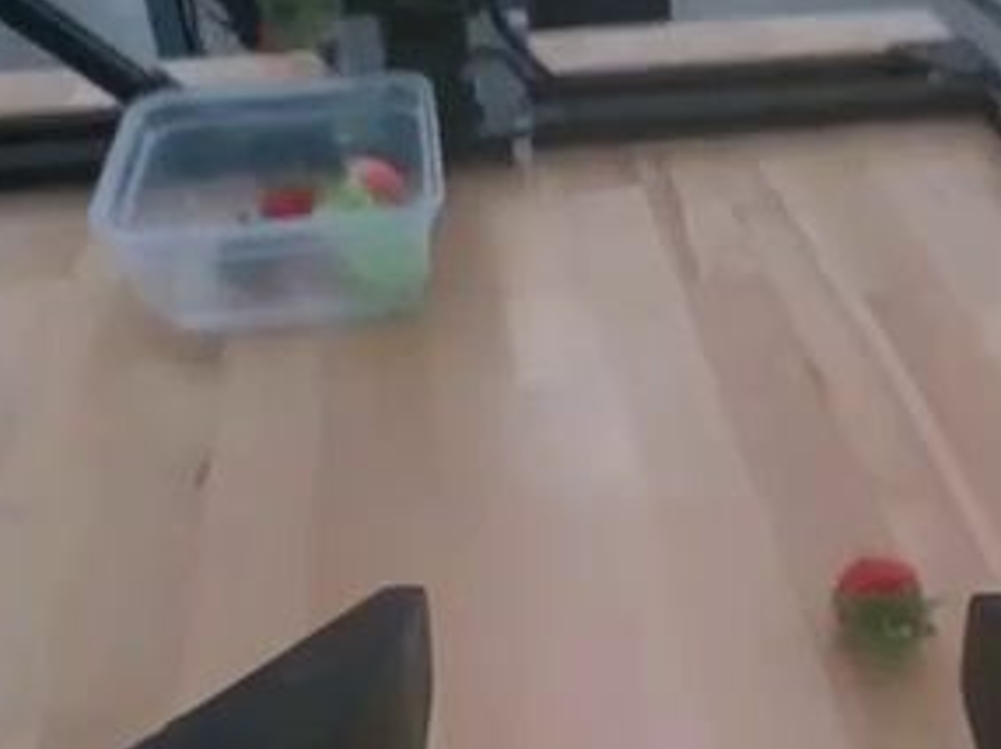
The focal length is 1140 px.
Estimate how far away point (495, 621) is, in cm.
44.6
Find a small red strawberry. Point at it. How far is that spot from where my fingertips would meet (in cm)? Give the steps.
Where the fingertips would meet: at (699, 669), depth ≈ 10.9 cm
Small red strawberry: at (883, 607), depth ≈ 42.0 cm
Forward = object depth - fingertip depth = 42.0 - 10.9 = 31.1 cm
Right of the fingertips ≈ 9.8 cm
Down from the fingertips ≈ 3.0 cm
Straight-line distance = √(forward² + right² + down²) = √(31.1² + 9.8² + 3.0²) = 32.7 cm
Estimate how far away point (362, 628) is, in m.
0.097
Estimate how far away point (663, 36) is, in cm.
87.4
